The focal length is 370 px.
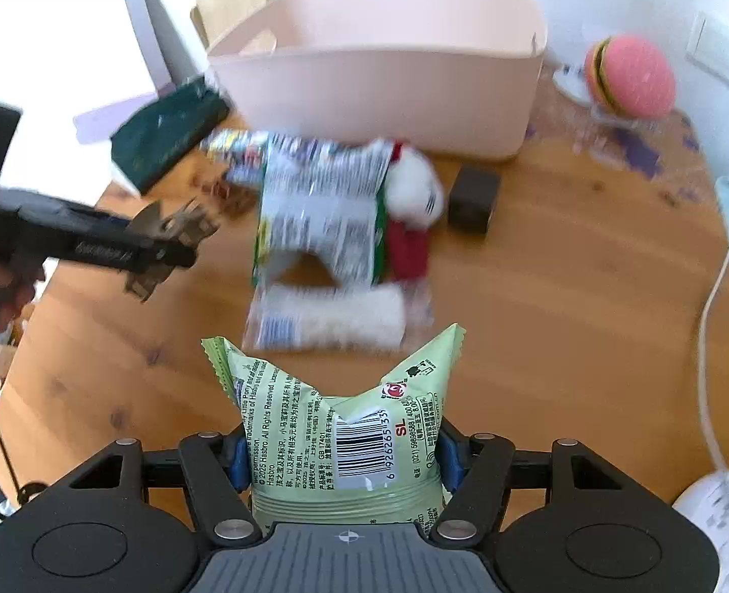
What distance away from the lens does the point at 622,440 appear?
0.194 m

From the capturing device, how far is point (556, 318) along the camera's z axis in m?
0.242

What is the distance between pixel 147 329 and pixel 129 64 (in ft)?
1.755

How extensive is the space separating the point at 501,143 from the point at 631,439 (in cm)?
25.0

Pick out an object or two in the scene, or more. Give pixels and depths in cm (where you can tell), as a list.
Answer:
- light green snack packet [336, 432]: 9.5 cm
- small black box [472, 200]: 25.7 cm
- pink burger-shaped toy [631, 76]
- white cable [720, 281]

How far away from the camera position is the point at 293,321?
255mm

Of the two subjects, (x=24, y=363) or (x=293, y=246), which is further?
(x=24, y=363)

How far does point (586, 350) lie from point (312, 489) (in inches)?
8.58

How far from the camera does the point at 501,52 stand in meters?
0.204

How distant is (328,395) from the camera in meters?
0.242

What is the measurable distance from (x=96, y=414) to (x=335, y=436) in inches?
11.64

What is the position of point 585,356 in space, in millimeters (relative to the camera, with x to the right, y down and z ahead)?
(154, 38, 225)

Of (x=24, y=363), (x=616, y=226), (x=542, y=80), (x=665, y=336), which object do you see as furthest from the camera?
(x=542, y=80)

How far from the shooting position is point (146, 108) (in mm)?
353

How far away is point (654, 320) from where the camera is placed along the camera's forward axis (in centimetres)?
22.6

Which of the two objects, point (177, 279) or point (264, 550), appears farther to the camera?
point (177, 279)

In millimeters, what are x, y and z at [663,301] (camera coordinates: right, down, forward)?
(241, -2, 232)

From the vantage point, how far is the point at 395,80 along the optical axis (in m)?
0.255
